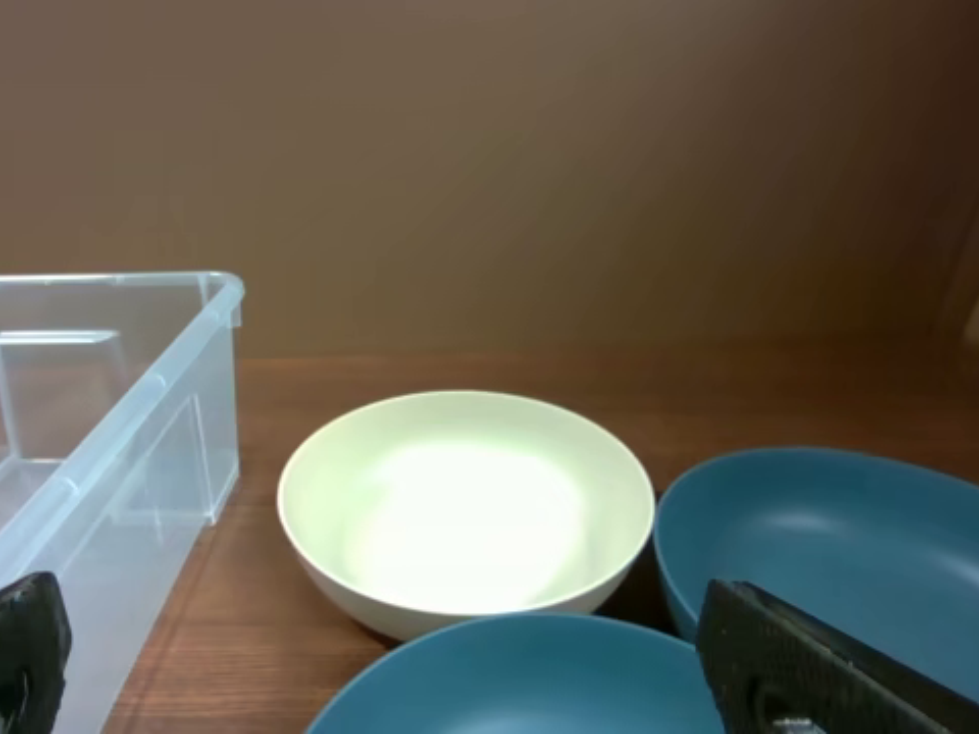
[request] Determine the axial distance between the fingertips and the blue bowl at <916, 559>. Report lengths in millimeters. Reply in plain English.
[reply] Measured along the approach axis, the fingertips are short of the blue bowl at <916, 559> by 206 millimeters.
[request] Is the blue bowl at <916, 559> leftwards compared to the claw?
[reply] no
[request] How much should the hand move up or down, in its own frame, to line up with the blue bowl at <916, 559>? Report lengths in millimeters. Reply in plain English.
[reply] The up/down offset of the blue bowl at <916, 559> from the tool axis, in the gripper's frame, is 170 millimeters down.
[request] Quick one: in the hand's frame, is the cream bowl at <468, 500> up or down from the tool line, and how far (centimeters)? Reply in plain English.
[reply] For the arm to point straight at the cream bowl at <468, 500>, its up/down shift in gripper coordinates is 18.3 centimeters down.
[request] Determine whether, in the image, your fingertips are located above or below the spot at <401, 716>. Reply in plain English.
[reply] In the image, the fingertips are above the spot at <401, 716>.
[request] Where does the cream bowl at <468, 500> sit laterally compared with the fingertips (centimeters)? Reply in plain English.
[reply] The off-center distance of the cream bowl at <468, 500> from the gripper centerline is 4.1 centimeters to the right.
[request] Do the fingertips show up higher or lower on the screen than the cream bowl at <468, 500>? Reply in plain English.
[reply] The fingertips are lower in the picture.
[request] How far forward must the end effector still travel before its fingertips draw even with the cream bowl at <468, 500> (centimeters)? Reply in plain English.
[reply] The forward offset of the cream bowl at <468, 500> from the gripper's fingertips along the tool axis is 27.7 centimeters.
